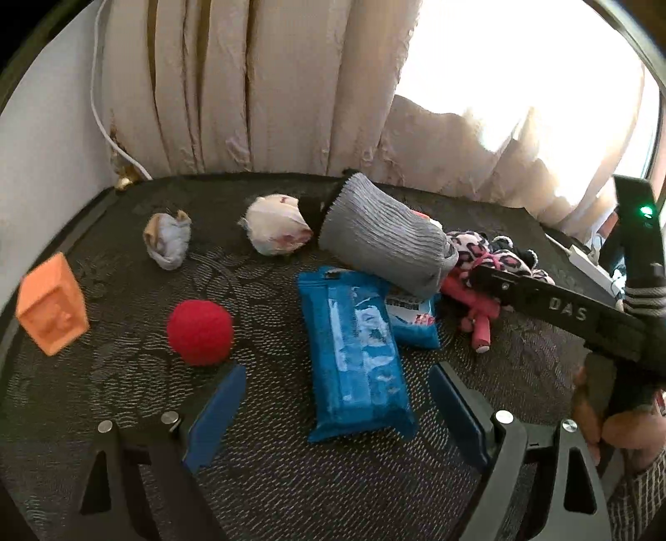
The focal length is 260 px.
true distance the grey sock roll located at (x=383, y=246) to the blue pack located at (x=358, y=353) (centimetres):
6.0
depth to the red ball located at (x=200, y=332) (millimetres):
120
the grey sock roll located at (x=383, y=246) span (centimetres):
8.5
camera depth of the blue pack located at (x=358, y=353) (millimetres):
129
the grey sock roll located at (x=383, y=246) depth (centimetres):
13.9
